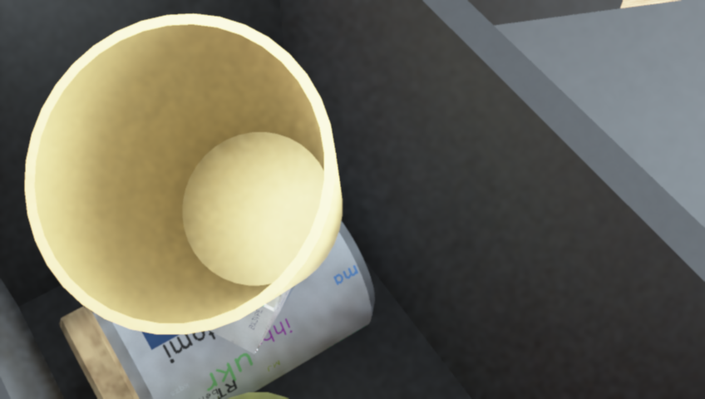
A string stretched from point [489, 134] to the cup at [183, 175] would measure 114 mm.
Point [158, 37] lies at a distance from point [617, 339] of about 180 mm.
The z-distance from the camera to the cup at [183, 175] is 334 mm.
